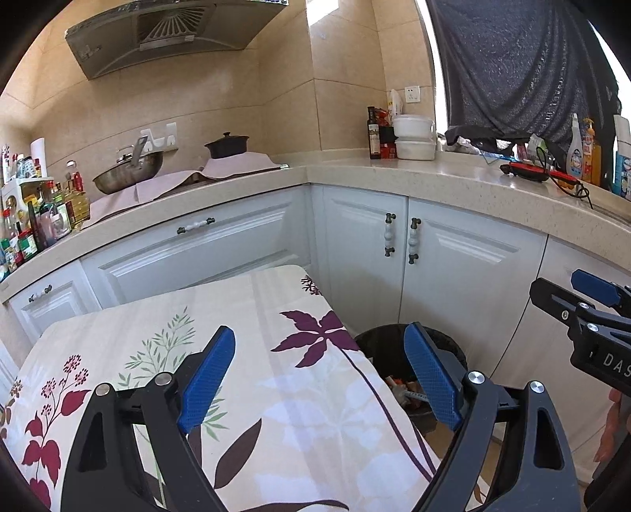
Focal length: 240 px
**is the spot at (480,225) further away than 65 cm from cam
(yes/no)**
no

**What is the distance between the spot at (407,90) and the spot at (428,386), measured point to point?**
123.6 cm

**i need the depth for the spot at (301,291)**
41.8 cm

